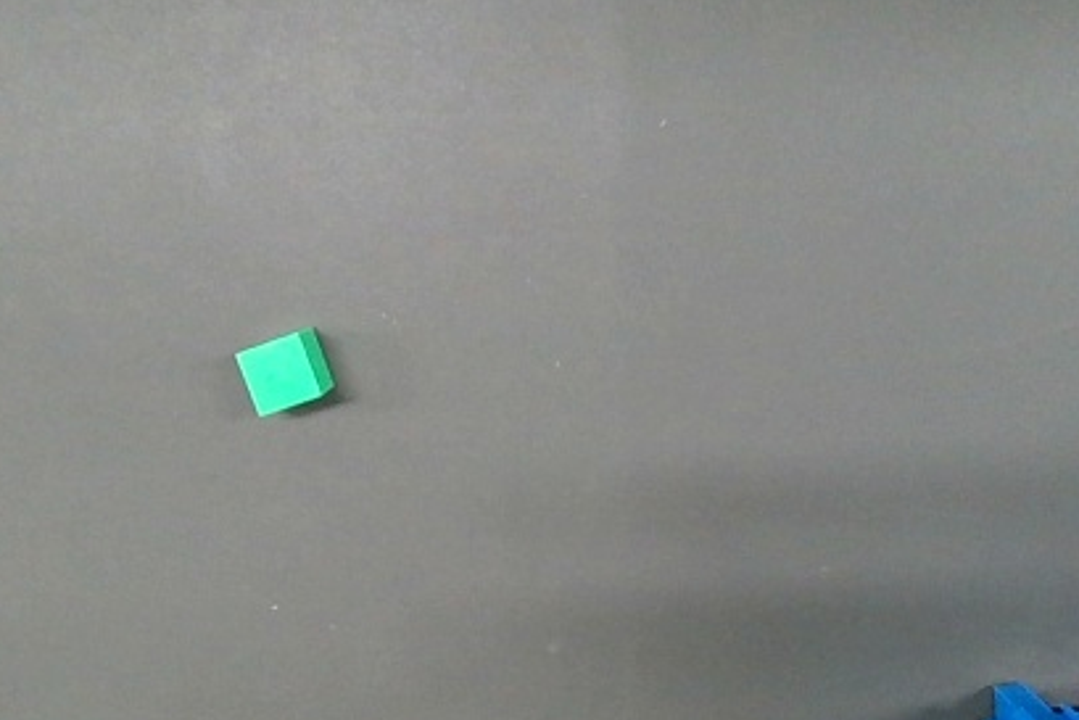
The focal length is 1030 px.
Is the breadth of the green cube @ <286, 373> smaller than 2 cm?
nope

